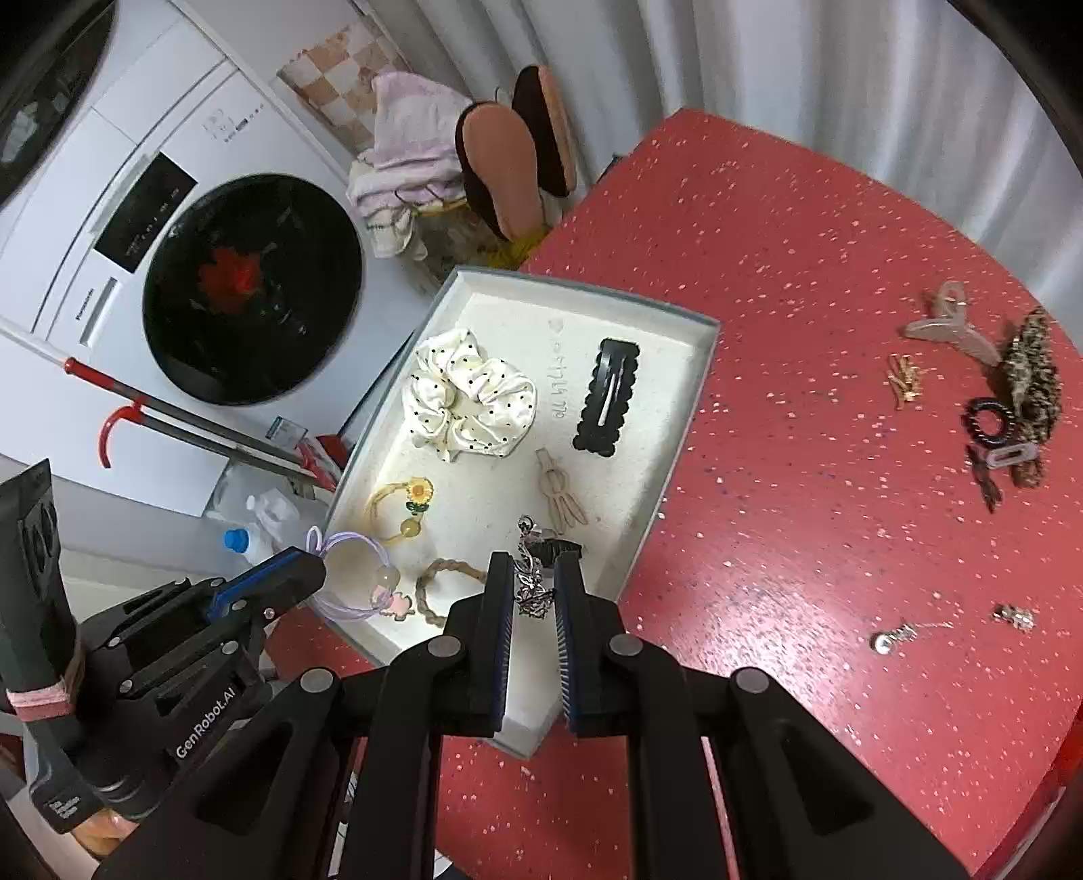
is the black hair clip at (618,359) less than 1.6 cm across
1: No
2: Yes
1
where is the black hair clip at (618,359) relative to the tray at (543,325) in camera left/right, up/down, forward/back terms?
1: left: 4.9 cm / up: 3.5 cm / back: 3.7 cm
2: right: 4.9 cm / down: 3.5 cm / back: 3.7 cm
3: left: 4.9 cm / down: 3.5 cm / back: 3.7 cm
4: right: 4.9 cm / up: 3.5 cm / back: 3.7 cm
2
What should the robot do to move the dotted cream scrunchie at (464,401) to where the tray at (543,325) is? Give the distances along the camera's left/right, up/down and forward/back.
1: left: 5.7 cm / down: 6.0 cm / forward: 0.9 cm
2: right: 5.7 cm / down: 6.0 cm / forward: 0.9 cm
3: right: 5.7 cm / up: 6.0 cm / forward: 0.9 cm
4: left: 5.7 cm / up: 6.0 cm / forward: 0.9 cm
3
